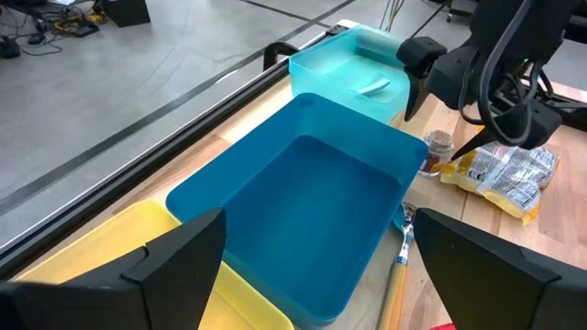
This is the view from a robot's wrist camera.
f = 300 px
Q: The dark blue bin at (303, 206) from point (184, 204), distance?
A: Estimated: 13.7 cm.
Q: Can you see whether point (565, 107) or the dark blue bin at (303, 206) is farther from the camera?
A: Point (565, 107) is the farther one.
Q: What is the depth value of point (213, 38)?
A: Somewhere near 276.0 cm.
Q: Which of point (185, 157) and point (180, 294) is the camera farther from?
A: Looks like point (185, 157).
Q: How much is the distance from point (471, 65) to point (185, 157)?
A: About 35.3 cm.
